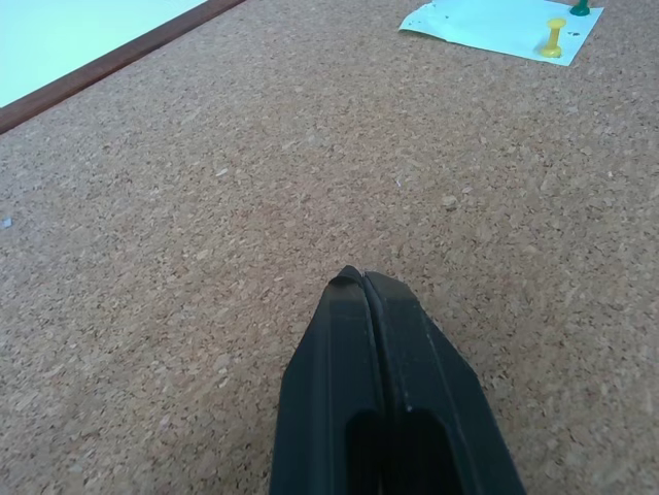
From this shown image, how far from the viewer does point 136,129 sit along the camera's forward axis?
0.168 metres

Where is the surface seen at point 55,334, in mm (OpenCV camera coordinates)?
(-77, 24, 112)

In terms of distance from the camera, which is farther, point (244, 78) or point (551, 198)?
point (244, 78)

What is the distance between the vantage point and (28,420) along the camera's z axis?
0.320 feet

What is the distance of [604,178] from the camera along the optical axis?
0.122 metres

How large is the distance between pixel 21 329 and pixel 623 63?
0.742 ft

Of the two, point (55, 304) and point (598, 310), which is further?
point (55, 304)

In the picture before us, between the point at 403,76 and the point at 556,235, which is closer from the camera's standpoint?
the point at 556,235

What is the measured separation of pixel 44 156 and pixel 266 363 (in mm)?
138

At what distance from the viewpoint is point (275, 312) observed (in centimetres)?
10.7

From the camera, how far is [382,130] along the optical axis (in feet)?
0.485

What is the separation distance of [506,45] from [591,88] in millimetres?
42

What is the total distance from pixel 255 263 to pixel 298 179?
0.115ft

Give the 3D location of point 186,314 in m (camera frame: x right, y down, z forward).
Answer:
(-0.039, 0.018, 0.110)

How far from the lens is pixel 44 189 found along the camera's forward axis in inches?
5.97

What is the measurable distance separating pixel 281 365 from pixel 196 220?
59 millimetres

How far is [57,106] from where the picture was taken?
0.617 ft

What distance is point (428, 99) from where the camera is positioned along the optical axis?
0.156m

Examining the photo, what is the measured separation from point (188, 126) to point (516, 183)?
4.94 inches

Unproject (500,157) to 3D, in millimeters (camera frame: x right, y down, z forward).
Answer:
(56, -30, 133)

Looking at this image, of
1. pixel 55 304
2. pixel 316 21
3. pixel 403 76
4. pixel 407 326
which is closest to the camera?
pixel 407 326

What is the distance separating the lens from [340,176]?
136 mm

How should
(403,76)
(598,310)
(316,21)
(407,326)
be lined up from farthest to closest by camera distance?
(316,21) > (403,76) > (598,310) > (407,326)
